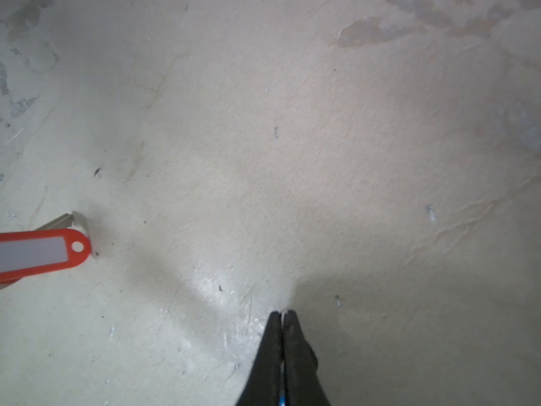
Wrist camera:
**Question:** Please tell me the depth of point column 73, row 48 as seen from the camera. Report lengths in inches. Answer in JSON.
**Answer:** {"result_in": 6.7}

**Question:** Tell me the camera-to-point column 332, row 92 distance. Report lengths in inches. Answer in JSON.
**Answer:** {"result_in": 4.3}

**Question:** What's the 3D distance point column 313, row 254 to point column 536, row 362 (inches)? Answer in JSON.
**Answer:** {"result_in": 3.5}

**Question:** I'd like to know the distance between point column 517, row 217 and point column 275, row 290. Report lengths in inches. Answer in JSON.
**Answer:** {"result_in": 4.1}

